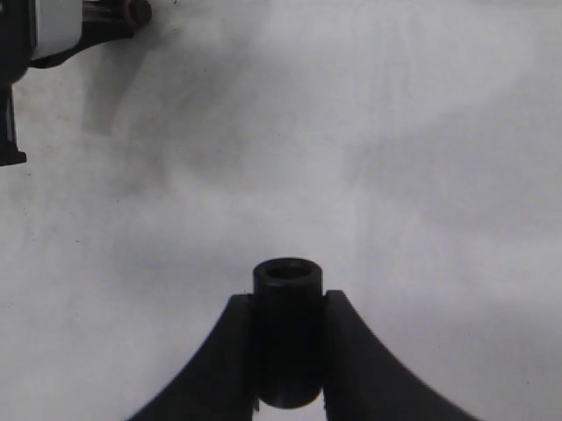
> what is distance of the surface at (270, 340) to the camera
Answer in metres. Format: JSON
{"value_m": 0.103}
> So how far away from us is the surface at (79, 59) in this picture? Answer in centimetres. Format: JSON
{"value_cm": 27.0}
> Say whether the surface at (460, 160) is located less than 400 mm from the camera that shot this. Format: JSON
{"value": true}
